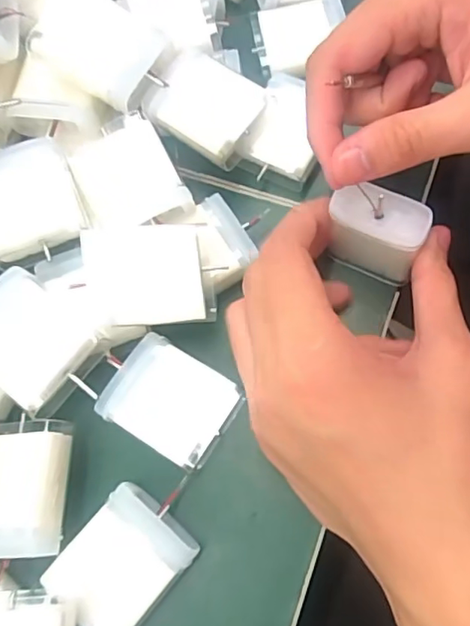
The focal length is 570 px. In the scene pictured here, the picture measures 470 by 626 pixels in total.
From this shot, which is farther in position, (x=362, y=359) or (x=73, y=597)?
(x=73, y=597)

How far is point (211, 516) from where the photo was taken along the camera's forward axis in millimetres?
247

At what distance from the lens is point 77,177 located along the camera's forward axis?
266 millimetres

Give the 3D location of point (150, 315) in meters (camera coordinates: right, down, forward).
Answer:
(-0.033, 0.000, 0.245)

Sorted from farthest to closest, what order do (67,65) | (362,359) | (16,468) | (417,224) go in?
(67,65) > (16,468) > (417,224) > (362,359)

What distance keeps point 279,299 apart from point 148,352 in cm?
8.0

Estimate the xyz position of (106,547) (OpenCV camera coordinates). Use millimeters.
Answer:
(-48, 91, 233)

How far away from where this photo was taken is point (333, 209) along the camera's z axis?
0.225m

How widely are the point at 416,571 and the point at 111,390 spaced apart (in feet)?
0.461

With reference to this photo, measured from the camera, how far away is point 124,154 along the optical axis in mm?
262

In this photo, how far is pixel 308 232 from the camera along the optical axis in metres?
0.216

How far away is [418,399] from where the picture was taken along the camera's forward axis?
0.193m

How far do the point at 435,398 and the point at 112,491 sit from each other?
138mm

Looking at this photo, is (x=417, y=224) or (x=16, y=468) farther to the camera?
(x=16, y=468)

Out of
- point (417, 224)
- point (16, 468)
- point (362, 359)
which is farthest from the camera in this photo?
point (16, 468)

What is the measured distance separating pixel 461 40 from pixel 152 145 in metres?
0.138

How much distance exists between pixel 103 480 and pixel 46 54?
19.5 cm

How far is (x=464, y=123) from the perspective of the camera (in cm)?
19.2

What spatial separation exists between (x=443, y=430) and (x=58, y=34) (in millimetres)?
244

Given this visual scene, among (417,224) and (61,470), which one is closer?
(417,224)

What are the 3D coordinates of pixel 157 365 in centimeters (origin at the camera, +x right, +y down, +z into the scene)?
(-3.1, 2.2, 25.3)

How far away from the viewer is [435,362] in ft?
0.668

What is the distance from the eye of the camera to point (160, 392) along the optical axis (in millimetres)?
250
